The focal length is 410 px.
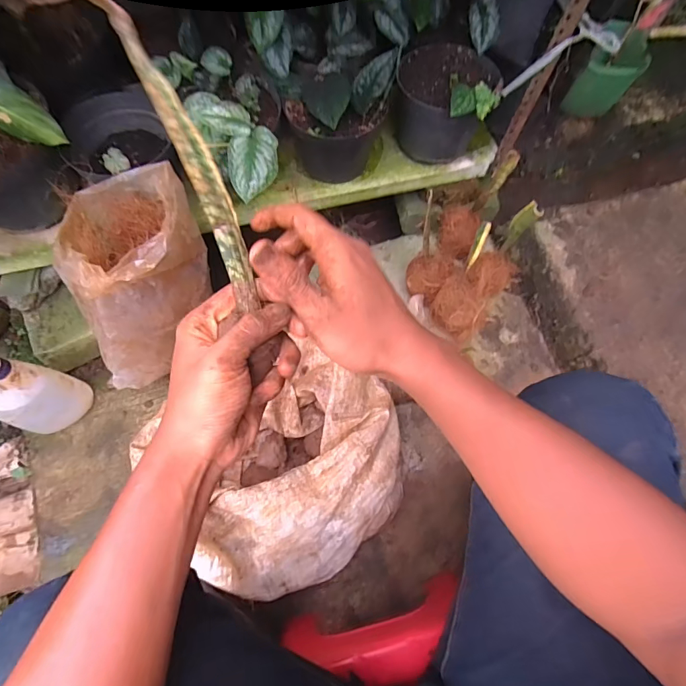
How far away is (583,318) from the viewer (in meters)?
0.885

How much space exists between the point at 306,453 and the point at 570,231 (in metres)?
0.779

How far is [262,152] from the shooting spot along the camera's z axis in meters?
0.539

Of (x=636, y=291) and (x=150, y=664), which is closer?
(x=150, y=664)

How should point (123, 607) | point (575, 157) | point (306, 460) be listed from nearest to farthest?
point (123, 607), point (306, 460), point (575, 157)

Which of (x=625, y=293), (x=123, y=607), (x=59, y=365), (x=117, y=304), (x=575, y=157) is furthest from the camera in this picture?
(x=575, y=157)

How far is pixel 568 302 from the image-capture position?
0.910 m

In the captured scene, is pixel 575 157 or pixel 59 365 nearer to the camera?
pixel 59 365

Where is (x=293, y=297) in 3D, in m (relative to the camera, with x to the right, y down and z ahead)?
(-0.031, -0.028, 0.258)

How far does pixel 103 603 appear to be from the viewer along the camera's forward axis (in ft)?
0.749

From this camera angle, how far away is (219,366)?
253 millimetres

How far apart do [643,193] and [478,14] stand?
1.957 ft

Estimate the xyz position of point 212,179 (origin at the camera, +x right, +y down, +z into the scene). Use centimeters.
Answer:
(-8.2, -10.2, 25.9)

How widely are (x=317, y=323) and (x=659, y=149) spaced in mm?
1386

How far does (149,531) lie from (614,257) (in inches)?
41.56

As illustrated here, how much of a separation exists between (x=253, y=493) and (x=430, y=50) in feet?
2.621

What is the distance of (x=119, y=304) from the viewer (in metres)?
0.563

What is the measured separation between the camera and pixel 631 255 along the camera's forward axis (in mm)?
950

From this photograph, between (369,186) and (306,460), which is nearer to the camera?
(306,460)

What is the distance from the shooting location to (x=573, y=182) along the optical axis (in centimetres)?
110.7

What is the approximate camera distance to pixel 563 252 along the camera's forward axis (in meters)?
0.930

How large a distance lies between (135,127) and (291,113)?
0.285 meters

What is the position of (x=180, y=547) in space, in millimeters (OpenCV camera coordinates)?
(-102, 129, 261)
